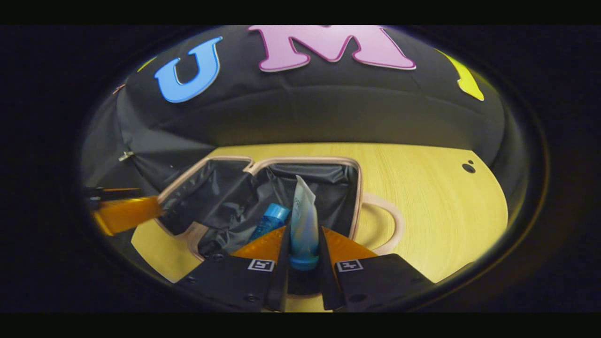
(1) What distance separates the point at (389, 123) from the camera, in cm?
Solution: 33.8
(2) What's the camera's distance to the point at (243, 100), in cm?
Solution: 34.6
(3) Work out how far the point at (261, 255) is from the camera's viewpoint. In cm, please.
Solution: 8.2
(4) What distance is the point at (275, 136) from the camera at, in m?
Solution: 0.461
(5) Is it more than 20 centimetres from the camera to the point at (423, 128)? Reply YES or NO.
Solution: YES
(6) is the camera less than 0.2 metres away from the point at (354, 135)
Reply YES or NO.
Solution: NO
